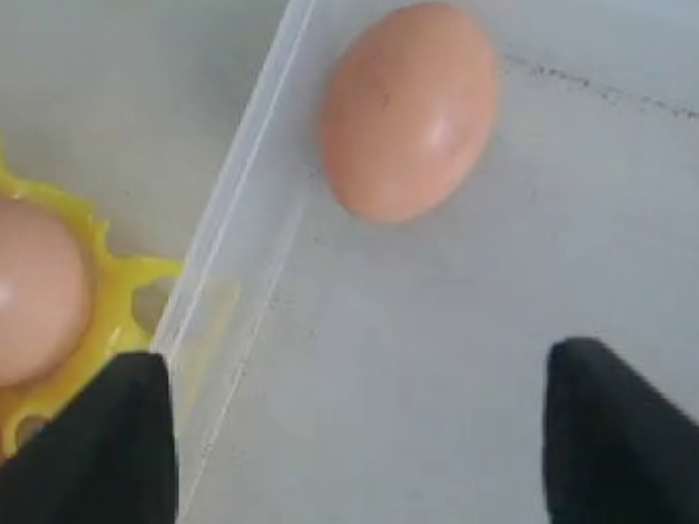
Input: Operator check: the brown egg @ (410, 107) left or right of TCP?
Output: right
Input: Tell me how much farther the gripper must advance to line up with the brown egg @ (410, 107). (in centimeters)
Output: 12.5
